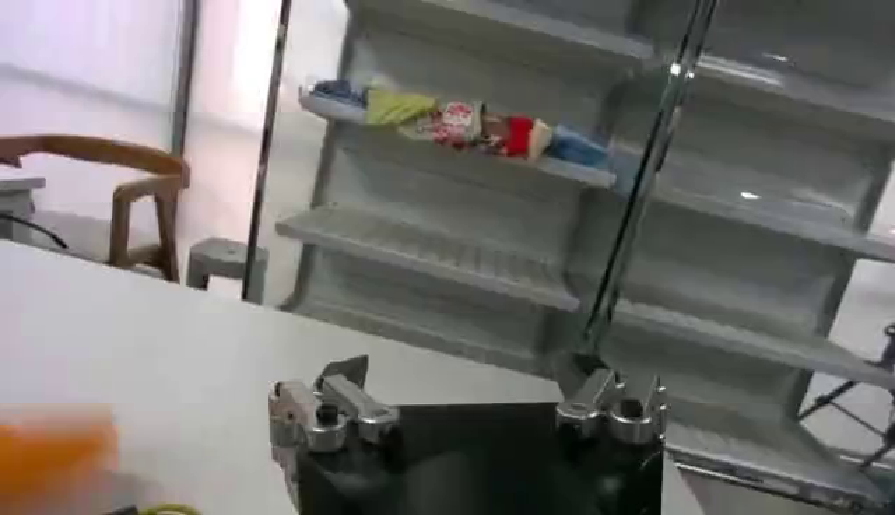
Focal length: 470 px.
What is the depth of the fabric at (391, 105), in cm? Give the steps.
True size ≈ 19.0 cm
Edge pixels: (367, 105), (437, 105)
Size in pixels = 437 - 367 = 70 px
Distance from the camera = focal length × true size / size in pixels = 470 × 19.0 / 70 = 127.6 cm
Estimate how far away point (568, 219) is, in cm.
161.9
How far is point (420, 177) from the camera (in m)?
1.624
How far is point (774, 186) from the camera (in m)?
1.312
